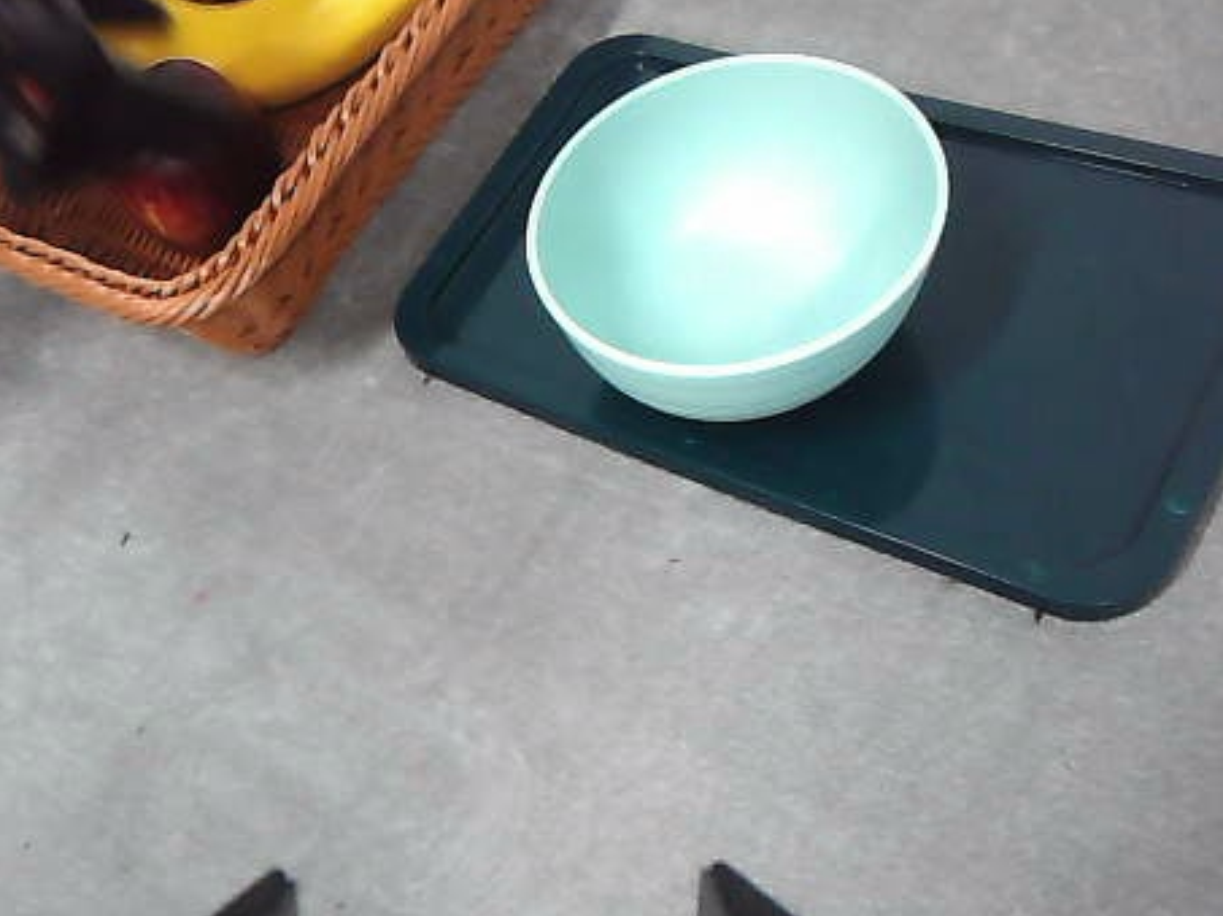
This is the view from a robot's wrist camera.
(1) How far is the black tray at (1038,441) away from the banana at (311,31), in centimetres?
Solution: 30.9 centimetres
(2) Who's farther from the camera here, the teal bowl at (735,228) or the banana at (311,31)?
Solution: The banana
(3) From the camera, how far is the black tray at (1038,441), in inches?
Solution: 14.1 inches
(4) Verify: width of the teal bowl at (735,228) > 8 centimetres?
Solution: Yep
